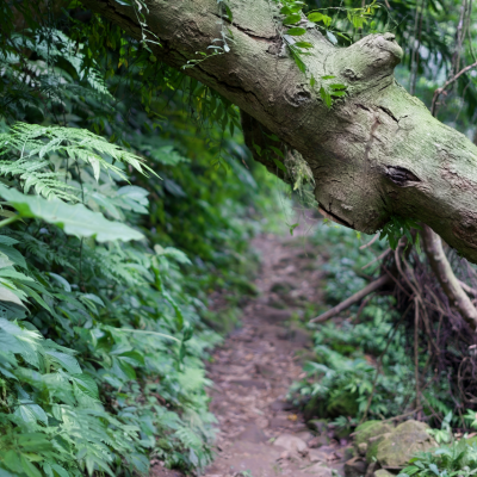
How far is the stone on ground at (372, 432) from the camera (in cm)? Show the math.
Edge pixels: (353, 444), (391, 423)
Real span: about 33.2 cm
Span in the image = sqrt((391 - 353)^2 + (444 - 423)^2) = 43 px
Focal length: about 470 px
Distance from the camera = focal length * real span / span in the image = 470 * 33.2 / 43 = 362.9 cm
